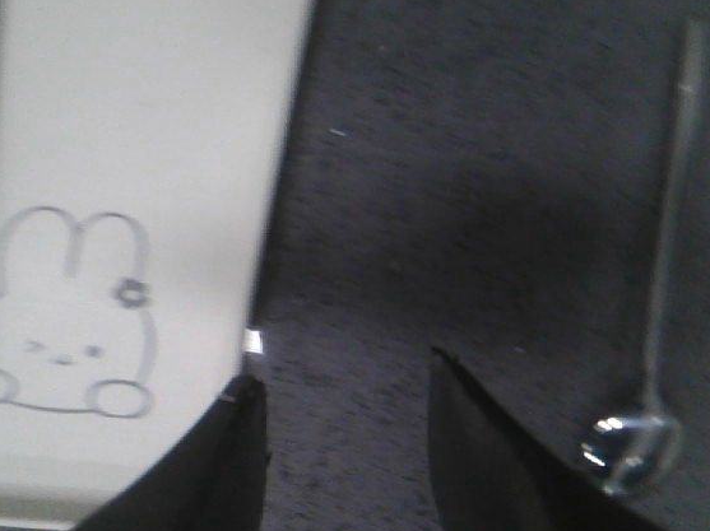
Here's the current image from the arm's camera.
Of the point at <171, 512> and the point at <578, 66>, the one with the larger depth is the point at <578, 66>.
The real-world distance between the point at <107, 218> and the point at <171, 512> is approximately 16.0 centimeters.
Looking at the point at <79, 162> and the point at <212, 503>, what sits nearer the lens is the point at <212, 503>.
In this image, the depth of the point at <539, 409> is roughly 23.8 centimeters.
